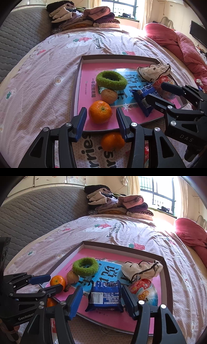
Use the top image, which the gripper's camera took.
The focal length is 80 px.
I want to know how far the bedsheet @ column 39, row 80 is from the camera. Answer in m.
0.203m
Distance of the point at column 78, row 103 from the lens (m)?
0.166m
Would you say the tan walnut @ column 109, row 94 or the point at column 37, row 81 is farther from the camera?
the point at column 37, row 81
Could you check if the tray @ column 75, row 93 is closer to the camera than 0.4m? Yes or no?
yes
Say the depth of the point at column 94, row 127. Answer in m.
0.136m
